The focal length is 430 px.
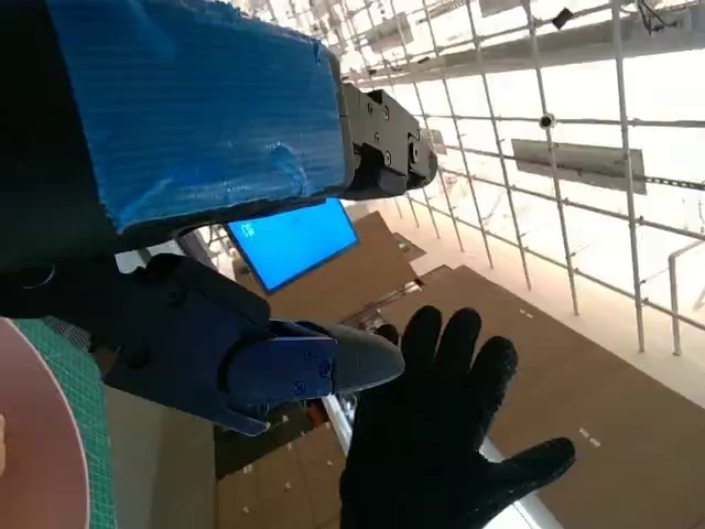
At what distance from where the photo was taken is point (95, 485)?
405 millimetres

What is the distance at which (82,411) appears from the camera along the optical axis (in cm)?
44.1

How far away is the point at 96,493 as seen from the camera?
401 millimetres

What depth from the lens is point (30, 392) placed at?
0.894ft

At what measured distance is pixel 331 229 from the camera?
4.498 ft

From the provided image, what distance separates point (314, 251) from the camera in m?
1.37

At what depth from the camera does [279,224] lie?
1.30 metres

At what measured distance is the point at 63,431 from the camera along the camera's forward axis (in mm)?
271

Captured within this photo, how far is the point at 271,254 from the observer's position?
1315mm
